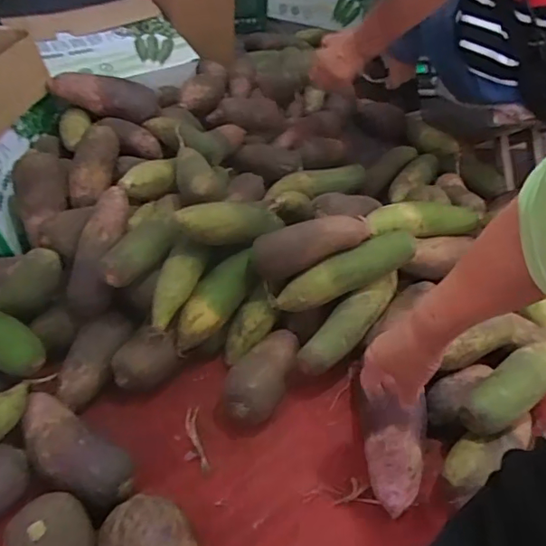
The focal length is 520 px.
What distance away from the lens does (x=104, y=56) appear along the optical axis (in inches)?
46.65

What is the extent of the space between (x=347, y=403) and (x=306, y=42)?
121.4 cm

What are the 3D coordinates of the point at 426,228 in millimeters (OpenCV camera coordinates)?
(230, -67, 787)

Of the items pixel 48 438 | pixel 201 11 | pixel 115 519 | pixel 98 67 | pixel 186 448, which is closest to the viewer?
pixel 115 519

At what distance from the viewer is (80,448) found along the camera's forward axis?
0.580 meters

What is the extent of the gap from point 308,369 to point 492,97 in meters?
0.584

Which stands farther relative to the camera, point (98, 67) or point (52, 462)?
point (98, 67)

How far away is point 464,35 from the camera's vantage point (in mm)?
867

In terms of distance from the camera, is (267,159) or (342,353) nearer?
(342,353)

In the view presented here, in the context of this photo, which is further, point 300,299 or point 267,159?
point 267,159

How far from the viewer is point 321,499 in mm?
617

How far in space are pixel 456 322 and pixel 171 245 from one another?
0.435 metres

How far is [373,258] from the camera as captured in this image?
0.708 metres

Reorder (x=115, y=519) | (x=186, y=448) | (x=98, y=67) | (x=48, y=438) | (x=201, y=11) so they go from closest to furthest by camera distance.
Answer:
(x=115, y=519), (x=48, y=438), (x=186, y=448), (x=98, y=67), (x=201, y=11)

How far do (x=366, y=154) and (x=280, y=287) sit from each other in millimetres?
575

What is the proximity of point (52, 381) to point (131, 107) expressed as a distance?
0.567 meters

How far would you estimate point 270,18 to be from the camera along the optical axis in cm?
179.6

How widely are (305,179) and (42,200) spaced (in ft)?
1.512

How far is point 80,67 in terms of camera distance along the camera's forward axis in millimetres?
1144

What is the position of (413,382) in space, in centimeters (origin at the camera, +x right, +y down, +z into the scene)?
(13.7, 10.7, 51.1)

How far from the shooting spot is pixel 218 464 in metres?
0.649

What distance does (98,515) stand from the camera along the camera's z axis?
1.860ft

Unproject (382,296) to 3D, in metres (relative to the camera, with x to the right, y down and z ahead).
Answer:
(0.158, 0.033, 0.753)
